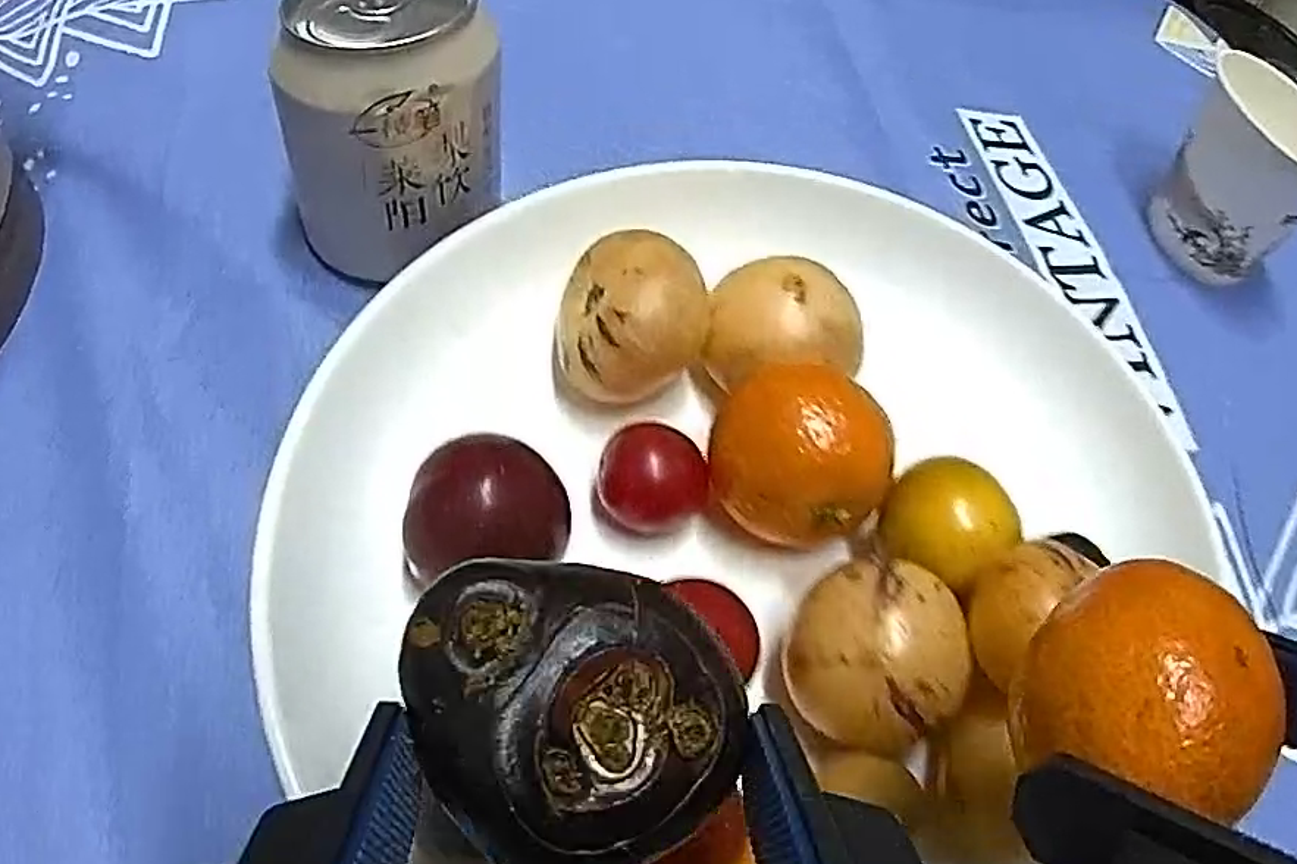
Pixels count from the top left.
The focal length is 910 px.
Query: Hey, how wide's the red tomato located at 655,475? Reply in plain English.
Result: Measured across, the red tomato located at 655,475 comes to 2.8cm.
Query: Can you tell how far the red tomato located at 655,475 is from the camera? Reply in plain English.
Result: In this image, the depth of the red tomato located at 655,475 is roughly 22.0cm.
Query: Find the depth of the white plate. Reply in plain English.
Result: In camera coordinates, the white plate has a depth of 26.3cm.
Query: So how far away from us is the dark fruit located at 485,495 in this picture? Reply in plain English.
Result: From the lens, the dark fruit located at 485,495 is about 19.7cm away.
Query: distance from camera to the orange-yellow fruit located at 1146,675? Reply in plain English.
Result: The depth of the orange-yellow fruit located at 1146,675 is 10.8cm.
